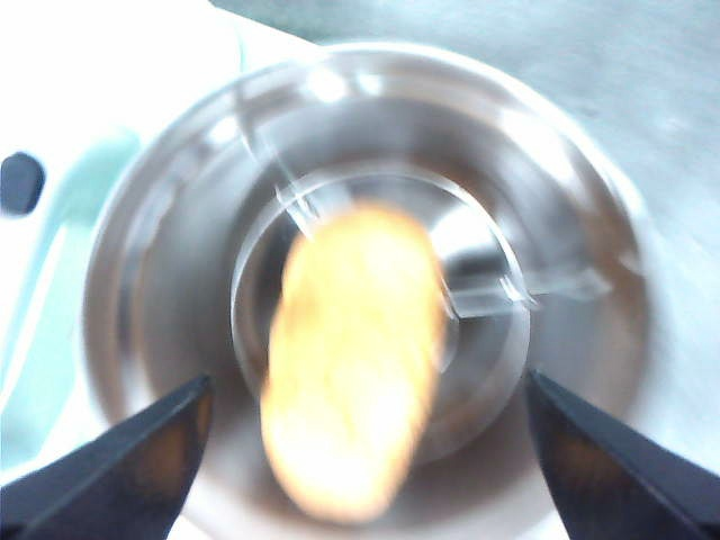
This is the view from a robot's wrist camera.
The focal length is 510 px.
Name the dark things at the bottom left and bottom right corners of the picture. The gripper's fingers
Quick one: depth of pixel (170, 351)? 16.8 centimeters
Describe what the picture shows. A blurry view from above shows a pale orange, oblong item in a shiny round metal bowl or pot, with dark gripper fingers at the lower corners.
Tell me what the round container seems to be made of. It seems to be made of shiny metal.
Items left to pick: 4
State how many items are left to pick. There are 4 items left to pick.
